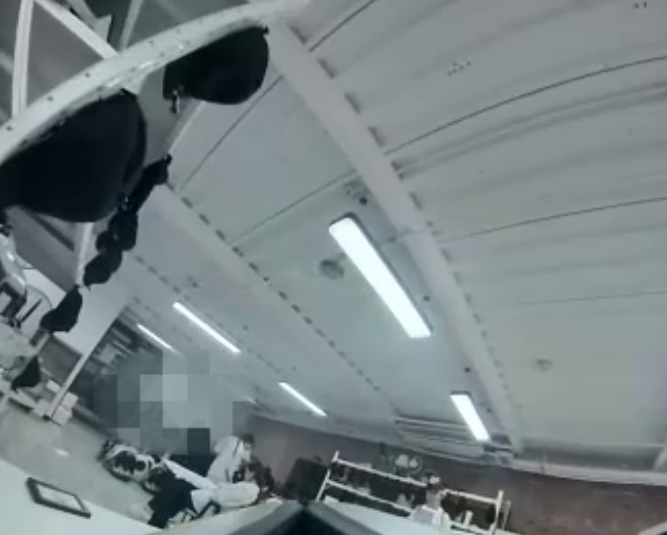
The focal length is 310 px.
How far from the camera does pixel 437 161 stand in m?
1.837

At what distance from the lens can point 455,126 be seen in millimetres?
1651

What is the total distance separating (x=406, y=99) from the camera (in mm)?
1656

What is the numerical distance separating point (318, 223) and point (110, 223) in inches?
66.00

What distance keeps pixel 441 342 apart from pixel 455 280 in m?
0.929

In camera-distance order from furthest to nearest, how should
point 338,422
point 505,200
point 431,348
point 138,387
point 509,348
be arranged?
1. point 338,422
2. point 138,387
3. point 431,348
4. point 509,348
5. point 505,200

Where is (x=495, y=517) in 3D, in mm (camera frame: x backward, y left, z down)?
(-2821, -2108, 2907)

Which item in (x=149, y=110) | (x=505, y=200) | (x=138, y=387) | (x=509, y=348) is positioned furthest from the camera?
(x=138, y=387)

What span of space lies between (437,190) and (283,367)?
3931mm

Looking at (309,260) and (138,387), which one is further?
(138,387)

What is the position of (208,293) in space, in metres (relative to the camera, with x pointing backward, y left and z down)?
(-4.073, 1.700, 0.307)

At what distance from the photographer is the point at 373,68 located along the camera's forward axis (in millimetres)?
1592

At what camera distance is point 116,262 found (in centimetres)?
159.3

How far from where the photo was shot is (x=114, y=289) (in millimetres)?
4255

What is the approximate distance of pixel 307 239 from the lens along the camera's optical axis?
2735mm

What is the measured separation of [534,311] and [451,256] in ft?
2.741

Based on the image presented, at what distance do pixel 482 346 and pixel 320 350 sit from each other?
2.081 metres

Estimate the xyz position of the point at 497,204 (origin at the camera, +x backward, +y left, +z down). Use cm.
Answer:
(-185.9, -98.8, -41.1)

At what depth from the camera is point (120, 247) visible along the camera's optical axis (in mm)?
1291

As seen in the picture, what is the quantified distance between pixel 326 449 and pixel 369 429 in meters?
0.802

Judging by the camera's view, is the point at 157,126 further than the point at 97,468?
No

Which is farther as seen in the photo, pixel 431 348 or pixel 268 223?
pixel 431 348

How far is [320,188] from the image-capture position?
229.1 centimetres
